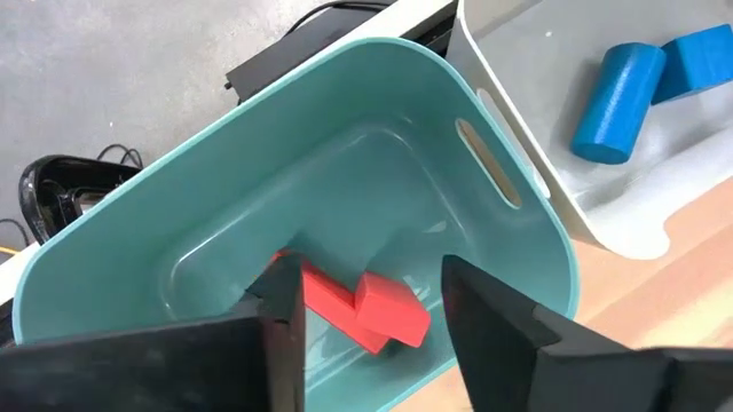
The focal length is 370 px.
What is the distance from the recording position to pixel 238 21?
1.072 meters

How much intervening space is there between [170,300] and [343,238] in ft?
0.356

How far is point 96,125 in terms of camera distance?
1.072m

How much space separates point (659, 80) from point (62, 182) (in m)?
0.345

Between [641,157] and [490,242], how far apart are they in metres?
0.111

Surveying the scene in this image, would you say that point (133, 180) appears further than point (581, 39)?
No

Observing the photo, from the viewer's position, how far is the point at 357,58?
15.5 cm

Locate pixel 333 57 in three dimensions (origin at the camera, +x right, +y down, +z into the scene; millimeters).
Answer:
(-14, -61, 149)

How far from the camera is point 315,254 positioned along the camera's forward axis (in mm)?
219

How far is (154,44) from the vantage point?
1072 mm

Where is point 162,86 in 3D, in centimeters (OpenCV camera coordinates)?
(-60.3, -35.9, 107.1)

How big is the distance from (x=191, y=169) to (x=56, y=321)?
0.279ft

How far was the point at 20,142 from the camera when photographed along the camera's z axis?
1.071m

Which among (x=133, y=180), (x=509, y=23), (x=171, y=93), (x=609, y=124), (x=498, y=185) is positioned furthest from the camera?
(x=171, y=93)

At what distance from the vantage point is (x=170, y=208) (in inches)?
7.13

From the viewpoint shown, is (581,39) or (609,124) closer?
(609,124)

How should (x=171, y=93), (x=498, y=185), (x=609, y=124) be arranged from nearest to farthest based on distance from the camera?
(x=498, y=185) < (x=609, y=124) < (x=171, y=93)

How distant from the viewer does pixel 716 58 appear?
0.195 m

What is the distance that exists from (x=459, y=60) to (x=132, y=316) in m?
0.209

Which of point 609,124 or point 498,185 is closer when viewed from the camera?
point 498,185

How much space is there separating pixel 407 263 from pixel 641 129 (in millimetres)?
165

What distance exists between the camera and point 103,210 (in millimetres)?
149

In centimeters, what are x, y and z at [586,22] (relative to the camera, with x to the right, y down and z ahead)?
(13.2, -11.4, 22.3)
